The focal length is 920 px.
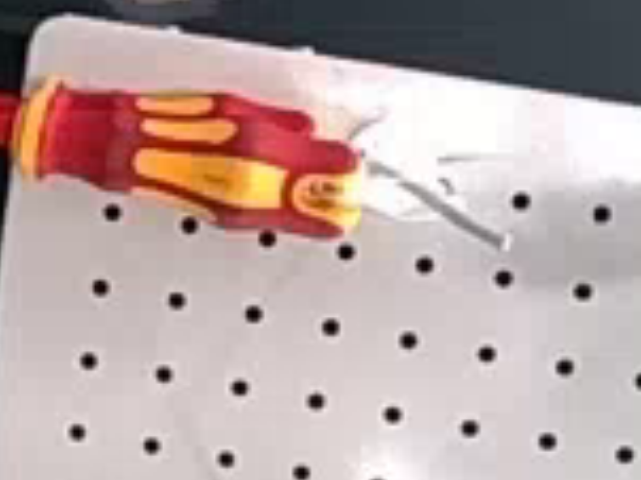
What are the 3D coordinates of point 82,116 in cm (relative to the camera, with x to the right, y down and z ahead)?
(-6.7, -3.5, 25.4)

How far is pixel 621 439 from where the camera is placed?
380mm

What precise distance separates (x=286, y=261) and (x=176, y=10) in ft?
0.372

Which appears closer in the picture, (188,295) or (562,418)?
(188,295)

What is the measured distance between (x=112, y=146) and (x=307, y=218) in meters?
0.058

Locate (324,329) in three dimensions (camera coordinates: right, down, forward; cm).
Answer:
(0.0, 3.3, 36.0)

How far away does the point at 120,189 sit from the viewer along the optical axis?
25.8 cm

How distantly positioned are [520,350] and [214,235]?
0.396 ft

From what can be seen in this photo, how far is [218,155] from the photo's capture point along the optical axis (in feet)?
0.829

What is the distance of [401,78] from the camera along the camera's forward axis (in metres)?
0.343

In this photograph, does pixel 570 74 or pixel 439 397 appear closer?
pixel 439 397

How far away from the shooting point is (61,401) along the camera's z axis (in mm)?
346

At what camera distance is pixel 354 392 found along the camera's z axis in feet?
1.186

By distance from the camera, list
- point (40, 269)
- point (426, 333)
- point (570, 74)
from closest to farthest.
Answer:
1. point (40, 269)
2. point (426, 333)
3. point (570, 74)

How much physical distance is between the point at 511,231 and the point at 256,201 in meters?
0.134

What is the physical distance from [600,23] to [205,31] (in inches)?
6.09

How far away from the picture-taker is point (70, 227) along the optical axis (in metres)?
0.334

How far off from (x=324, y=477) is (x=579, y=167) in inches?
5.83

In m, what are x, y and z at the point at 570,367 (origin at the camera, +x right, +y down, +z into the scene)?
(0.089, 0.046, 0.372)

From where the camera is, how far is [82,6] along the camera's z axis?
366 millimetres

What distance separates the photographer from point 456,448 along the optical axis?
37.1cm

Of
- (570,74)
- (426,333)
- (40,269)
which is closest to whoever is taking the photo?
(40,269)

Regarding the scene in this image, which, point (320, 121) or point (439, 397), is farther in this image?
point (439, 397)
